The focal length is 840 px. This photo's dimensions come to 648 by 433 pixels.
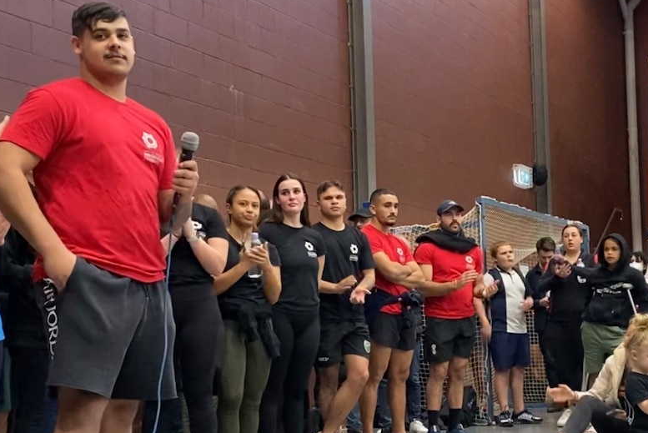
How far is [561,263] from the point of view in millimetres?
6079

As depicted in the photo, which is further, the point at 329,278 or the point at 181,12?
the point at 181,12

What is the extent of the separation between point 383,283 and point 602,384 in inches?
52.4

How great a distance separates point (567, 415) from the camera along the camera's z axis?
5.89m

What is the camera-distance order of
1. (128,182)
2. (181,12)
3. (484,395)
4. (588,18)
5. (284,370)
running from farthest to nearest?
(588,18) > (484,395) > (181,12) > (284,370) > (128,182)

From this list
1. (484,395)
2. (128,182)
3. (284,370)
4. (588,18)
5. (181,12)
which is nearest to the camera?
(128,182)

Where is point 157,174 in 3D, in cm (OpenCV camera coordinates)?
(-42, -10, 212)

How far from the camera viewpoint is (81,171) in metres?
1.93

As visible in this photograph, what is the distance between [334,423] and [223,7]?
2944 mm

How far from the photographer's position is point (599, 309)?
564cm

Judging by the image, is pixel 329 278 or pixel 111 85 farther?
pixel 329 278

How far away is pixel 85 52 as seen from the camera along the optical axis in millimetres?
2034

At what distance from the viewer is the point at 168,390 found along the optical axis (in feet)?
6.65

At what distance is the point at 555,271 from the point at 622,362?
1.84 m

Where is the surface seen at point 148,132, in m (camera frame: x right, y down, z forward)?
(-0.43, -0.21, 2.09)

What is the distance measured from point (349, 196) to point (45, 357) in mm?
3747

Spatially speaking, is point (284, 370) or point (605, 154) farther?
point (605, 154)

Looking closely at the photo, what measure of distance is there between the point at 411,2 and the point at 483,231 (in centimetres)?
256

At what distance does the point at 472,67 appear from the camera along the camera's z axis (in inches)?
354

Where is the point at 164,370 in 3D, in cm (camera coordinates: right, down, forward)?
(-38, 37, 202)

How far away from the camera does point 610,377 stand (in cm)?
444

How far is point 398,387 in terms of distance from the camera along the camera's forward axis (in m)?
4.91

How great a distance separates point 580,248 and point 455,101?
8.25 ft
